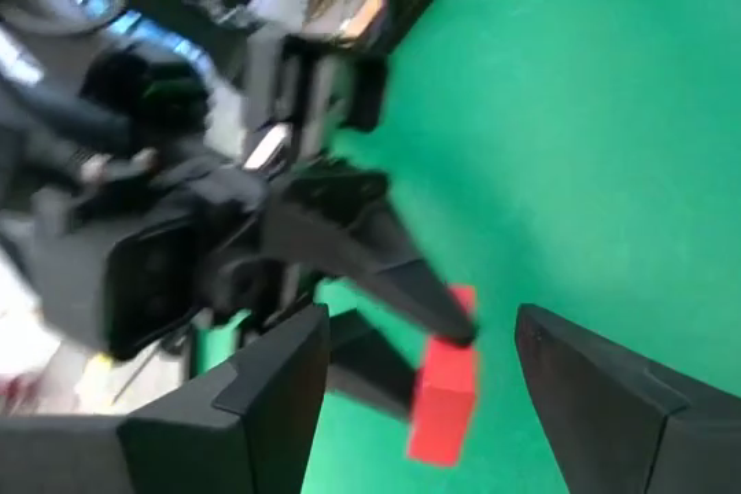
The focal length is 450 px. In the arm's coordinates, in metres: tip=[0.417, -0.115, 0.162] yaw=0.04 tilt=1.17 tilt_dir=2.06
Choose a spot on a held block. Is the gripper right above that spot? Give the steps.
Held block: pixel (446, 398)
Where the gripper would land: (668, 441)
Offset right in the picture: about -0.019 m
Offset up in the picture: about -0.006 m (measured in the arm's xy plane; from this camera angle, the point appears above the landing spot)
Picture right, in the arm's axes = (cos(yaw), sin(yaw)) = (cos(0.04), sin(0.04)) = (0.999, 0.040)
Picture up, in the arm's axes = (-sin(yaw), cos(yaw)) = (-0.040, 0.999)
Move = offset right * picture right + offset up * picture up = -0.019 * (0.999, 0.040) + (-0.006) * (-0.040, 0.999) = (-0.019, -0.007) m
New position = tip + move = (0.417, -0.115) + (-0.019, -0.007) = (0.398, -0.122) m
Length of the move = sqrt((-0.019)^2 + (-0.007)^2) = 0.02025 m
Lined up (within 0.02 m)? 0.02025 >= 0.02, so no
